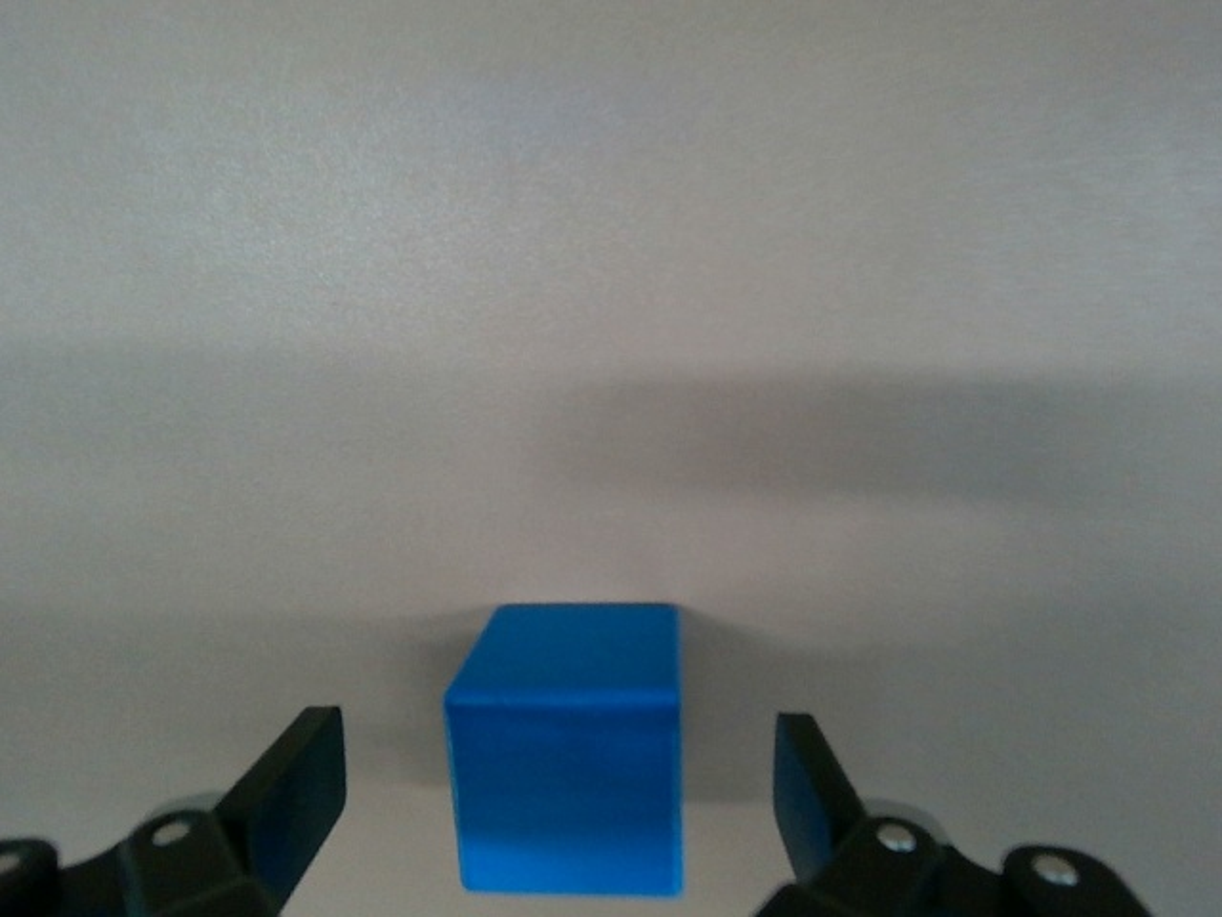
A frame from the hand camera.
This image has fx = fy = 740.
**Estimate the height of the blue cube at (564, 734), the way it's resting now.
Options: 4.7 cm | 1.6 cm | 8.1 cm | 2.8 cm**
4.7 cm

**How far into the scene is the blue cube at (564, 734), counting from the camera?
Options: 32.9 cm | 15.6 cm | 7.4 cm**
15.6 cm

